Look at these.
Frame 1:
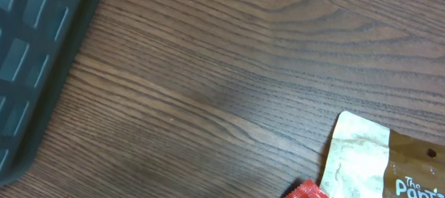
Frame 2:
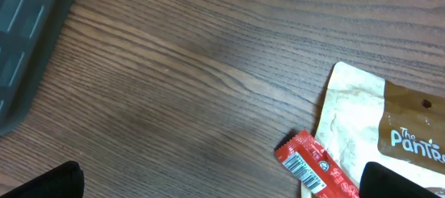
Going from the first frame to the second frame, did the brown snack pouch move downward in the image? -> No
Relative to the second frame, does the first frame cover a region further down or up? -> Up
